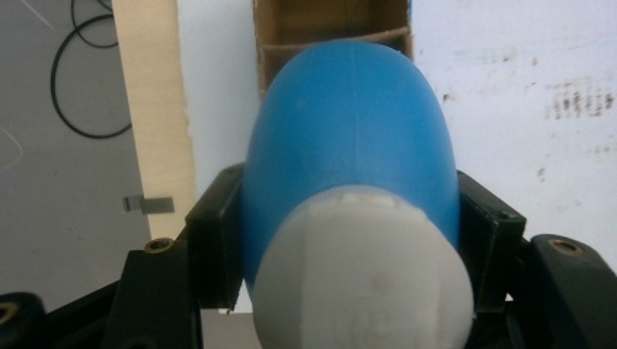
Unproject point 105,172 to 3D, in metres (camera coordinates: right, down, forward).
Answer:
(-0.624, -0.005, 0.968)

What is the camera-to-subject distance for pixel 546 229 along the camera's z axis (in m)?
0.375

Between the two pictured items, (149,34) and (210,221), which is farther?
(149,34)

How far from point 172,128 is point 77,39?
0.820 meters

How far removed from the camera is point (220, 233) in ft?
0.241

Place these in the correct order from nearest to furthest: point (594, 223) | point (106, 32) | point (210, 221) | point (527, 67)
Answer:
point (210, 221) → point (527, 67) → point (594, 223) → point (106, 32)

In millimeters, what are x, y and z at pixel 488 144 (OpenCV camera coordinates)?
(209, -34, 361)

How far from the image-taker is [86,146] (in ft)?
3.141

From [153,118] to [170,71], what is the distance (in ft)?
0.194

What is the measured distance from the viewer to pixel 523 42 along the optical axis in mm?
343

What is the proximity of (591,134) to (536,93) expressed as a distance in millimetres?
80

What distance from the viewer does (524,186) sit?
367 mm

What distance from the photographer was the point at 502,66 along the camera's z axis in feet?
1.140

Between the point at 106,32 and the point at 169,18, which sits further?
the point at 106,32

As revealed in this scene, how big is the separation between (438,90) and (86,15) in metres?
1.025

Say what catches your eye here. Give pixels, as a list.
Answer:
- bottle (349, 146)
- white cap (361, 277)

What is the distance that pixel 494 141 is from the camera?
1.183 feet

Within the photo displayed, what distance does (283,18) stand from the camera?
33.6 cm
